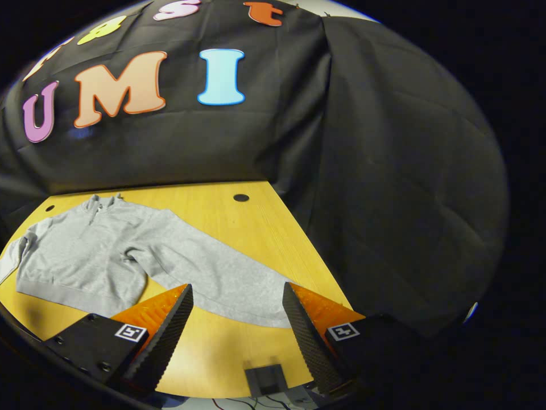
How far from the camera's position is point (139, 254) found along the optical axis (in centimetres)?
30.9

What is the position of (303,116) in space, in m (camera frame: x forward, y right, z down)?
(0.711, 0.153, -0.436)

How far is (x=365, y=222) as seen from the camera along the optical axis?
2.352 ft

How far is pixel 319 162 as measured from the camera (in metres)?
0.864

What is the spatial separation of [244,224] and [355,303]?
0.791 meters

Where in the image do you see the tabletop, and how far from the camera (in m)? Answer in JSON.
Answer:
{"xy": [238, 228], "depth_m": 0.484}

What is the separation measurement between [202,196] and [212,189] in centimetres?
6.6

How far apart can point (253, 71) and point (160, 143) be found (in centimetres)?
49.1

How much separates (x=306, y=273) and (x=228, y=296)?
18.1 centimetres

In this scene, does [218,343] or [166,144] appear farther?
[166,144]

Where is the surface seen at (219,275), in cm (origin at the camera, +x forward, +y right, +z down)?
(33.3, -10.3, 16.2)

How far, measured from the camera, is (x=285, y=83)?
0.604 metres

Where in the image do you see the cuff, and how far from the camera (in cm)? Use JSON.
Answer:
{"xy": [272, 307], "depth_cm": 28.7}

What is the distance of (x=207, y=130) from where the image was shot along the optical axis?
1.938 ft

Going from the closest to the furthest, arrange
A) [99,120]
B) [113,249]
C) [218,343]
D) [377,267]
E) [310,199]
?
[218,343]
[113,249]
[99,120]
[377,267]
[310,199]

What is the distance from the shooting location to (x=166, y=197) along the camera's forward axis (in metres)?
0.554

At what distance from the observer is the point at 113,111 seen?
1.249 ft

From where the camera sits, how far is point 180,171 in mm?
622

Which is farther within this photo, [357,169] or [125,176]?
[357,169]
